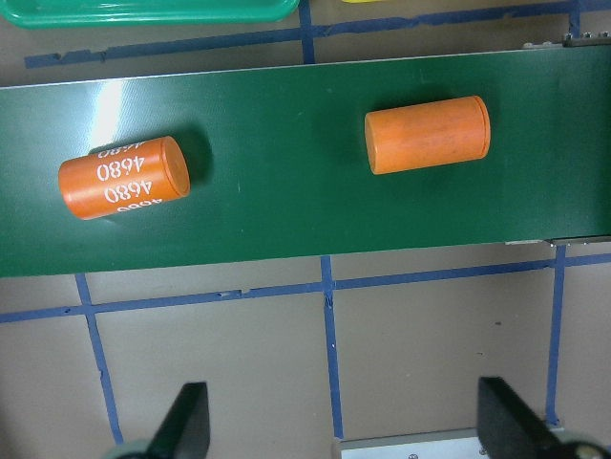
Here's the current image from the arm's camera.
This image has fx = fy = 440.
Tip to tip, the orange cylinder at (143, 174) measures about 90 millimetres.
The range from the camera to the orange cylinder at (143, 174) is 316 millimetres.
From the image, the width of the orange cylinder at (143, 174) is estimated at 46 millimetres.
